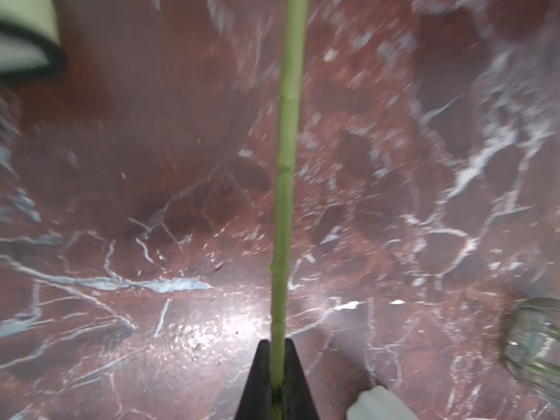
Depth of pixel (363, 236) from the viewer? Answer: 18.9 cm
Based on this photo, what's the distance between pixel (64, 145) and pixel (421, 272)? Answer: 26.3 cm
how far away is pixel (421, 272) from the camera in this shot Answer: 22.1 cm
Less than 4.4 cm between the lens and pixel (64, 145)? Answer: no
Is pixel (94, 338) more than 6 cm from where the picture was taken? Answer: yes
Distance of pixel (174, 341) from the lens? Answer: 14.2 cm
